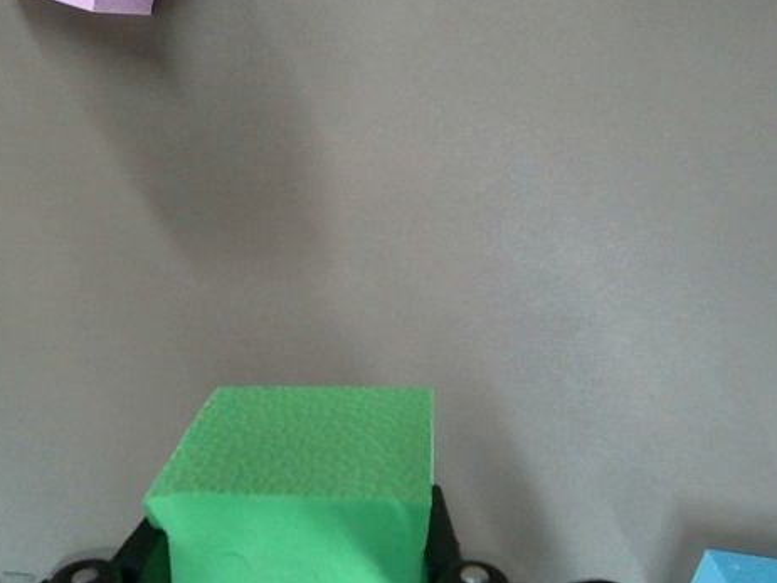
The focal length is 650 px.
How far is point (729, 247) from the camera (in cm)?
28.8
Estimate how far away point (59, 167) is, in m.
0.29
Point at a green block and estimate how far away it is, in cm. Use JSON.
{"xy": [291, 498], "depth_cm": 12.6}
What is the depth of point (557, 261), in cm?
29.6
